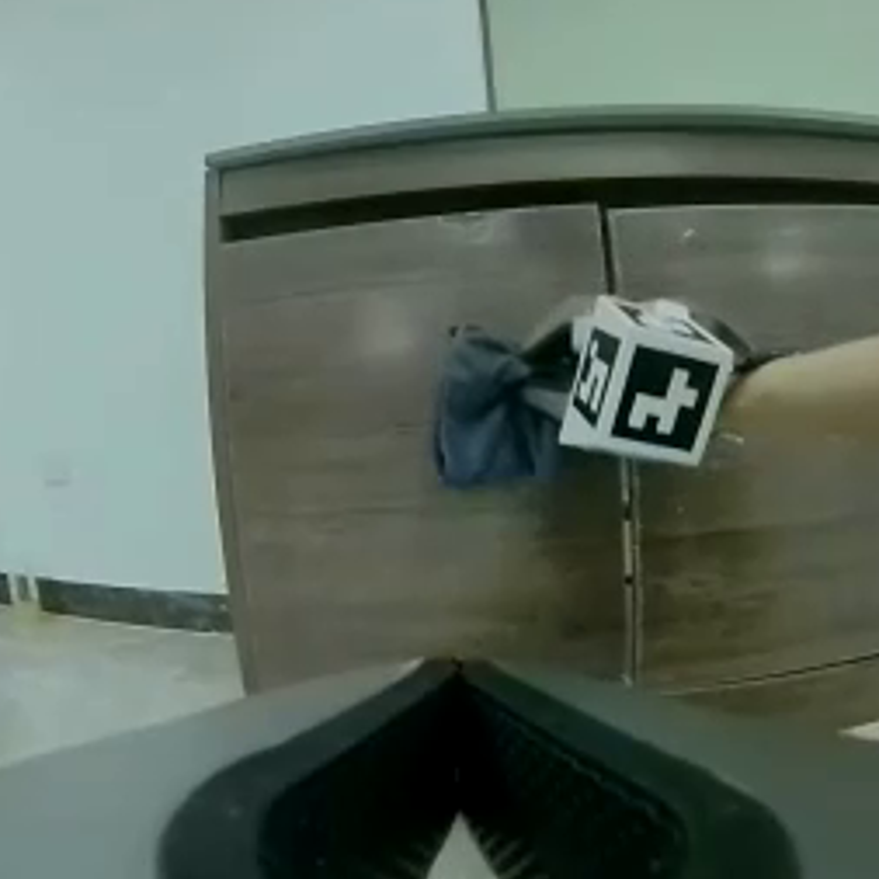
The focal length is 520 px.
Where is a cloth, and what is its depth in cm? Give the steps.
Position in the image: (488, 436)
Endpoints: (496, 338), (496, 484)
Apparent size = 484 - 338 = 146 px
Real size ≈ 12.2 cm
Depth = focal length · real size / apparent size = 520 · 12.2 / 146 = 43.5 cm
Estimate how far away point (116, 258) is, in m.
1.079
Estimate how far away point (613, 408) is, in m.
0.261
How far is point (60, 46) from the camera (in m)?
1.103
